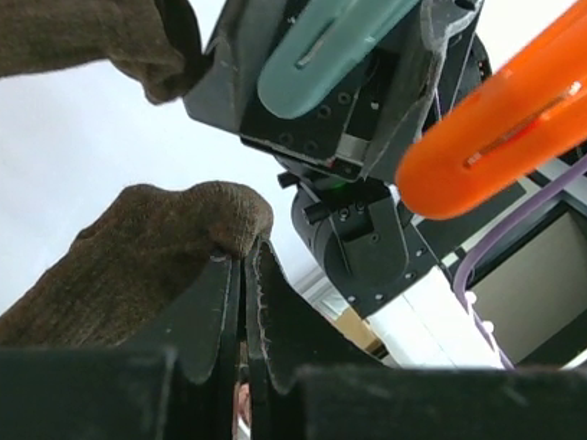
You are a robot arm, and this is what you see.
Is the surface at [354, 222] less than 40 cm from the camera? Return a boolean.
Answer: True
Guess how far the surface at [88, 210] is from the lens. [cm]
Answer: Around 58.6 cm.
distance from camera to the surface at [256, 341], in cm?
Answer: Around 8.2 cm.
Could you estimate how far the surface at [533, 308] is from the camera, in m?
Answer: Around 3.638 m.
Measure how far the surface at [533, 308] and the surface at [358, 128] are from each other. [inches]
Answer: Around 147.7 in.
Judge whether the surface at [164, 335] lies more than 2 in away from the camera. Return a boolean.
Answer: True
